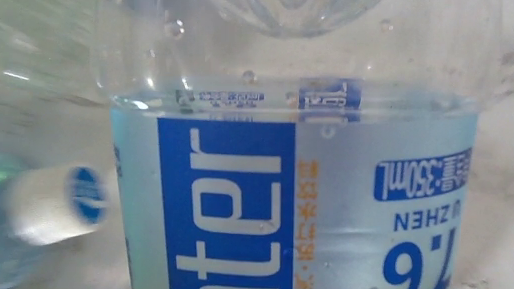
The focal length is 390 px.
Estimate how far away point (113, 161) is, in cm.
19.3
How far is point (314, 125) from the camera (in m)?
0.049
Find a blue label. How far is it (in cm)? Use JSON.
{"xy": [226, 171], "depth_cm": 5.1}
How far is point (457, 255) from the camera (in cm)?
19.3
